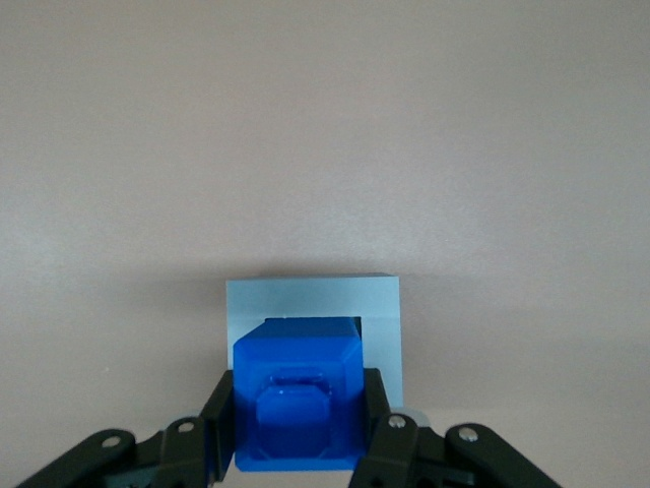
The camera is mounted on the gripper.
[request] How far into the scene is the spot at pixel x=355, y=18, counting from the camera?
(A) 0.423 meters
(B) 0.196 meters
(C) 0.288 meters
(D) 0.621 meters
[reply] (C)
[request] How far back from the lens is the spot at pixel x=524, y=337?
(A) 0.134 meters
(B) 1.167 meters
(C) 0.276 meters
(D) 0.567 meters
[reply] (C)
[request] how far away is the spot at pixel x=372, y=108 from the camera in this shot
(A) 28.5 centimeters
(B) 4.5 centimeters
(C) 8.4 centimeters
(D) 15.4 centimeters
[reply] (A)
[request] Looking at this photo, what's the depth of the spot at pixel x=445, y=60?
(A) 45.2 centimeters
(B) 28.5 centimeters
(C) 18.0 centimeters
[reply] (B)
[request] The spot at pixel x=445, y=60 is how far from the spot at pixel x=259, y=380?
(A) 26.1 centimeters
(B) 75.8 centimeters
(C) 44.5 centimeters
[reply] (A)
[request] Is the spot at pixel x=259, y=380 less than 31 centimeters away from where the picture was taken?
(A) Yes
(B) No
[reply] (A)
